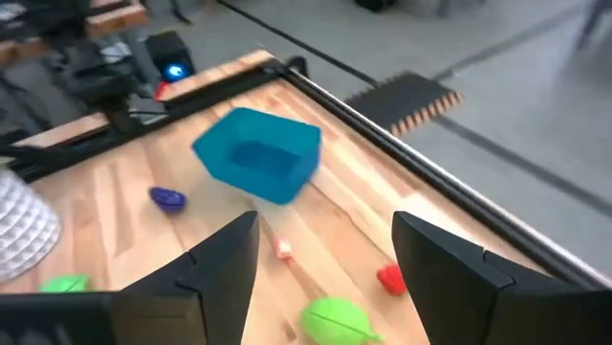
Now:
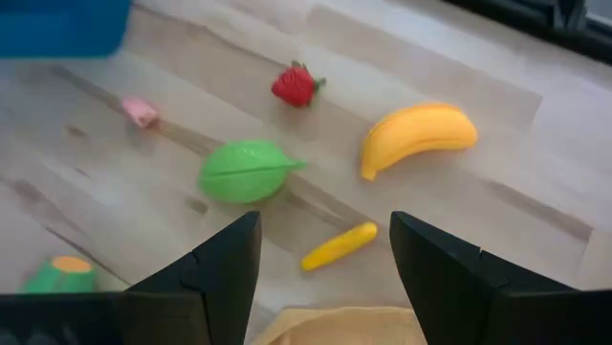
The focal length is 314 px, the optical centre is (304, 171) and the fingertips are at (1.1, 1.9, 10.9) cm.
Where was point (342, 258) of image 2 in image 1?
out of view
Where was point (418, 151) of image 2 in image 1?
out of view
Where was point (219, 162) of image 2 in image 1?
[320, 307]
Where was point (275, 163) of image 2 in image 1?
[360, 328]
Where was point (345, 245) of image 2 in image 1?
out of view
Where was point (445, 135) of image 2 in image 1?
out of view
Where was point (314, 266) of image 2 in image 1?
out of view
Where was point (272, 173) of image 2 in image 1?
[354, 334]
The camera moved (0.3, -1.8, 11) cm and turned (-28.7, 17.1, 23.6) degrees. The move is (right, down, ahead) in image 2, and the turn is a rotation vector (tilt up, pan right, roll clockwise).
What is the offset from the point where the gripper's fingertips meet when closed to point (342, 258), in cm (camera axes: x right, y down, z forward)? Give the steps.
Match in image 1: out of view, so can't triangulate
Estimated depth ≈ 24.8 cm
Right of the camera = (x - centre x) · depth / focal length = (342 - 304) · 24.8 / 314 = 3.0 cm
Down from the camera = (y - centre y) · depth / focal length = (258 - 171) · 24.8 / 314 = 6.9 cm
From the fingertips = (right, down, depth) - fingertips = (3.0, 6.9, 24.8) - (1.1, 1.9, 10.9) = (1.9, 5.0, 13.9) cm
Would the fingertips close on that exact spot? no
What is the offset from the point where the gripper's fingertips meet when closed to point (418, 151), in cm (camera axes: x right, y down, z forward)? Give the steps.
Match in image 1: out of view, so can't triangulate
Estimated depth ≈ 24.5 cm
Right of the camera = (x - centre x) · depth / focal length = (418 - 304) · 24.5 / 314 = 8.9 cm
Down from the camera = (y - centre y) · depth / focal length = (151 - 171) · 24.5 / 314 = -1.6 cm
From the fingertips = (right, down, depth) - fingertips = (8.9, -1.6, 24.5) - (1.1, 1.9, 10.9) = (7.8, -3.5, 13.6) cm
Would the fingertips close on that exact spot? no
